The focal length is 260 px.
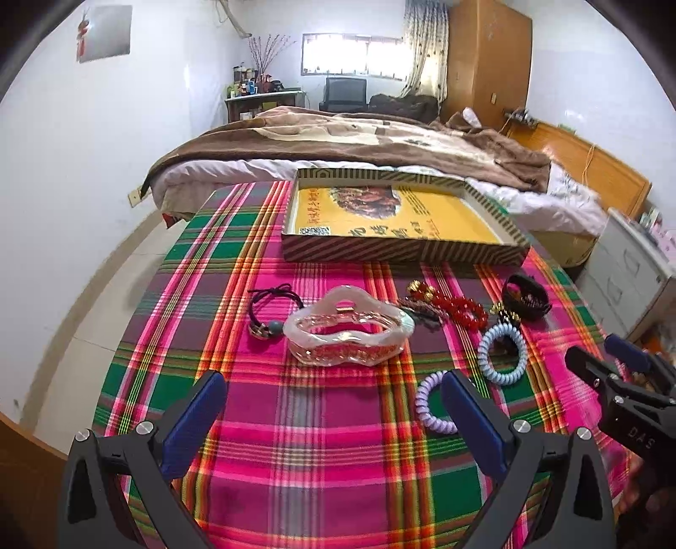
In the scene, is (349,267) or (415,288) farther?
(349,267)

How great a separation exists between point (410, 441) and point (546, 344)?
7.44 inches

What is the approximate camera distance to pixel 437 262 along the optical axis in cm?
28.9

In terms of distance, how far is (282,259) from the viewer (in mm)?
285

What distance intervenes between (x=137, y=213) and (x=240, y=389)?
5.164ft

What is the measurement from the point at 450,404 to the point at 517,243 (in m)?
0.324

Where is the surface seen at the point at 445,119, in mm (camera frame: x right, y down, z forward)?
(1132, -1803, 2022)

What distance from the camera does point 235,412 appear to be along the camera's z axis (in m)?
0.161

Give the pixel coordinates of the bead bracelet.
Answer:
[461, 308]

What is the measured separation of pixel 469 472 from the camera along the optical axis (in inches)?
5.11

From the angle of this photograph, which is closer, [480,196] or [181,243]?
[181,243]

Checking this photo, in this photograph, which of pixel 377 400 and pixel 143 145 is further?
pixel 143 145

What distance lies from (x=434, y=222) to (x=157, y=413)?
40.0 cm

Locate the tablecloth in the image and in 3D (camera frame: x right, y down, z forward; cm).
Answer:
(321,444), at (-0.9, 9.7, 15.0)

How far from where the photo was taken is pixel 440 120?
2023mm

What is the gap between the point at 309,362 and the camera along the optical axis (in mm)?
191

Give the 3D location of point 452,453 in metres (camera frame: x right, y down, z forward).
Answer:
(0.081, 0.109, 0.142)

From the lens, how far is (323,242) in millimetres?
262

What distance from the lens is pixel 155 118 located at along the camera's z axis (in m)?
1.061
